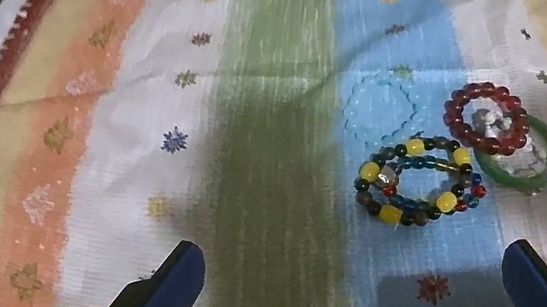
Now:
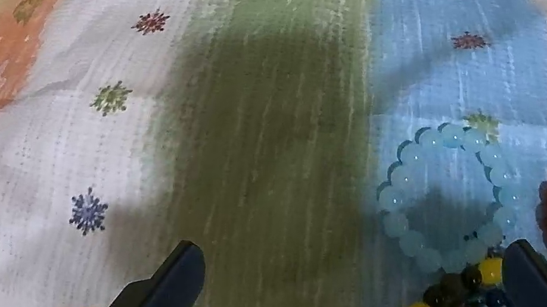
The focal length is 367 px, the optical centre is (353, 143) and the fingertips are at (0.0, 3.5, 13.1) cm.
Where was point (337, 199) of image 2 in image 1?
[320, 117]
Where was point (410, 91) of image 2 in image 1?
[357, 59]
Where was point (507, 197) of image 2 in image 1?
[421, 108]
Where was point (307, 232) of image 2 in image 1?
[305, 135]
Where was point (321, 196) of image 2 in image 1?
[311, 117]
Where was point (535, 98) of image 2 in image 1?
[439, 55]
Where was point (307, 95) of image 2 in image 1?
[300, 69]
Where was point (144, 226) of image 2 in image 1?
[212, 142]
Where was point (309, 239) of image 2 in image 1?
[307, 138]
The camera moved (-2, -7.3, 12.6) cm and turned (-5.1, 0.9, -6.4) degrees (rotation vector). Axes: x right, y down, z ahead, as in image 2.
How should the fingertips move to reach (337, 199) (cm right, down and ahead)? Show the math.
In image 1: (320, 117)
Lens distortion: small
Corrected for the turn = (320, 117) rotated by (5.1, -0.9, 6.4) degrees = (319, 80)
Disparity in y = 80 - 199 = -119 px
Pixels from centre = 80 - 143 = -63 px
Depth = (focal length * move down - pixels from centre * move ahead) / disparity = (367 * (-7.3) - (-63) * 12.6) / (-119) = (-2679.1 - (-793.8)) / (-119) = -1885.3 / (-119) = 15.8 cm
Right of the camera = (x - centre x) * depth / focal length = (337 - 353) * 15.8 / 367 = -0.7 cm
Down from the camera = (y - centre y) * depth / focal length = (199 - 143) * 15.8 / 367 = 2.4 cm
Offset = (right, down, depth) - fingertips = (-0.7, 2.4, 15.8) - (0.0, 3.5, 13.1) = (-0.7, -1.1, 2.7) cm
Between the fingers? no
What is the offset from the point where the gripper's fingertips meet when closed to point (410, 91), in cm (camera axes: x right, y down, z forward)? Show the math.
In image 1: (357, 59)
Lens distortion: small
Corrected for the turn = (357, 59) rotated by (5.1, -0.9, 6.4) degrees = (363, 25)
Disparity in y = 25 - 91 = -66 px
Pixels from centre = 25 - 143 = -118 px
Depth = (focal length * move down - pixels from centre * move ahead) / disparity = (367 * (-7.3) - (-118) * 12.6) / (-66) = (-2679.1 - (-1486.8)) / (-66) = -1192.3 / (-66) = 18.1 cm
Right of the camera = (x - centre x) * depth / focal length = (410 - 353) * 18.1 / 367 = 2.8 cm
Down from the camera = (y - centre y) * depth / focal length = (91 - 143) * 18.1 / 367 = -2.6 cm
Offset = (right, down, depth) - fingertips = (2.8, -2.6, 18.1) - (0.0, 3.5, 13.1) = (2.8, -6.1, 5.0) cm
Between the fingers? no
